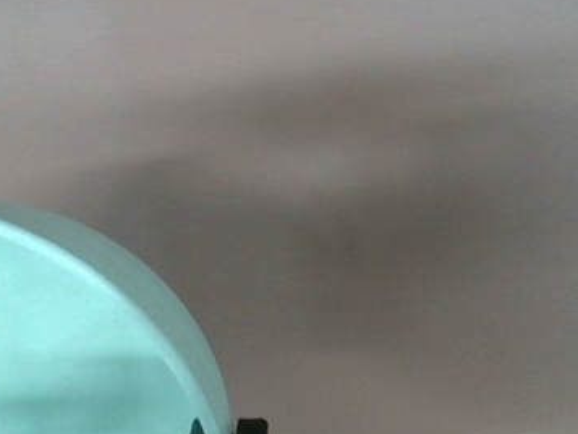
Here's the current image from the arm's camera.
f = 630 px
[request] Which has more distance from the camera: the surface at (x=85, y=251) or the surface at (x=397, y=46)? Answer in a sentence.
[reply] I think the surface at (x=397, y=46).
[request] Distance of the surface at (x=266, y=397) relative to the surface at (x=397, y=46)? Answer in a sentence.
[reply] My estimate is 0.18 m.
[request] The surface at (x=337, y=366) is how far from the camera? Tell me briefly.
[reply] 0.29 m.
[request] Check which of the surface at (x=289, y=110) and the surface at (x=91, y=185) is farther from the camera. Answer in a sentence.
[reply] The farther one is the surface at (x=91, y=185).
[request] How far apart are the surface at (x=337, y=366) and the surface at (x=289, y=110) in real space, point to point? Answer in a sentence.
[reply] My estimate is 0.12 m.
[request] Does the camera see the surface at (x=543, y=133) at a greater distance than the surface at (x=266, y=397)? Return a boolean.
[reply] False
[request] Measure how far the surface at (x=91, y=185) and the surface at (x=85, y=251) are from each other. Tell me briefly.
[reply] Somewhere around 0.18 m.
